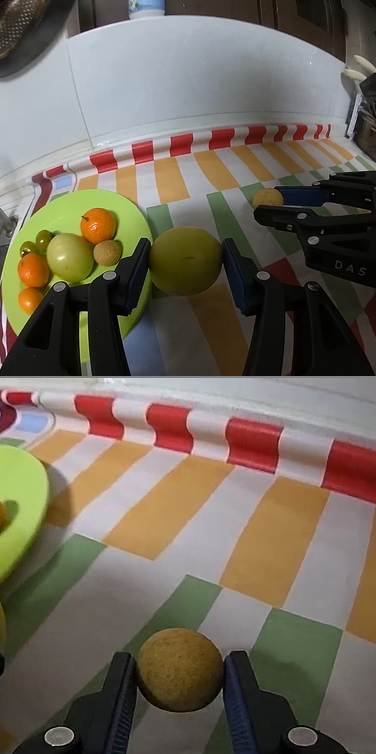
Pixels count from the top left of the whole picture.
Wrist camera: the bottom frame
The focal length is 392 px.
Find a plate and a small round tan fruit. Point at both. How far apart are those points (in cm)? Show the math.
Plate: pixel (21, 490), depth ≈ 25.0 cm
Small round tan fruit: pixel (179, 670), depth ≈ 10.8 cm
Gap in the image plane ≈ 13.4 cm
Depth gap = 25.0 - 10.8 = 14.2 cm
Distance = √(gap in the image plane² + depth gap²) = √(13.4² + 14.2²) = 19.5 cm
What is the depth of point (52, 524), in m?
0.245
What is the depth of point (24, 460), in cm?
27.2
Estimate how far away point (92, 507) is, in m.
0.255
